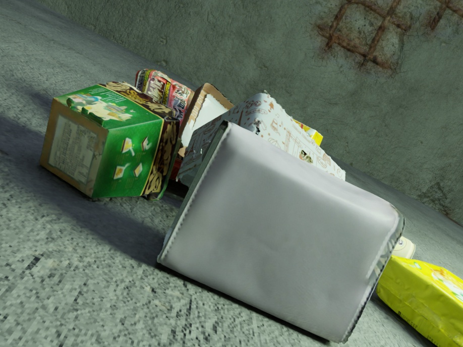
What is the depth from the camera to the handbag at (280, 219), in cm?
45.0
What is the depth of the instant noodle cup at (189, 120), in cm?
69.2
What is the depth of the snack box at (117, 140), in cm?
51.1
